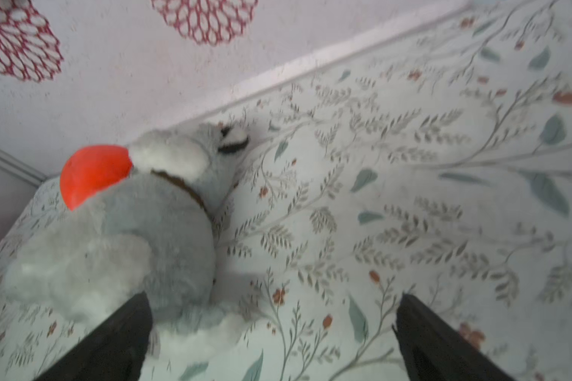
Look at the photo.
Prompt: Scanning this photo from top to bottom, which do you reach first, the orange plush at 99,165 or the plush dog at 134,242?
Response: the orange plush

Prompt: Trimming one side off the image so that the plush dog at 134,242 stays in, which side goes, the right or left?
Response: right

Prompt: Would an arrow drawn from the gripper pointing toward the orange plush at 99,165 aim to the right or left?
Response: left

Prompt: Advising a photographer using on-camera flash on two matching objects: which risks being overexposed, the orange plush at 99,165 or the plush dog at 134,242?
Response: the plush dog

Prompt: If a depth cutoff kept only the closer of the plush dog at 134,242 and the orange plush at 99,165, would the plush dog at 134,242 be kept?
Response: yes

